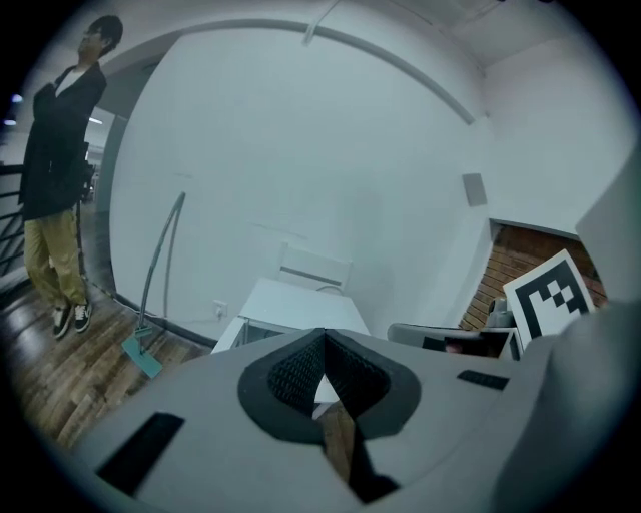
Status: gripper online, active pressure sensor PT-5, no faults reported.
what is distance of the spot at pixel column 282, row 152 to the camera ~56.9 centimeters.
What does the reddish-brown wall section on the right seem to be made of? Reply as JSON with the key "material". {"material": "brick"}
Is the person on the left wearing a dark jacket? Yes, the person on the left has a dark jacket on.
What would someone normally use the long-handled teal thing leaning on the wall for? Cleaning the floor
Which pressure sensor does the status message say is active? The active pressure sensor is PT-5.
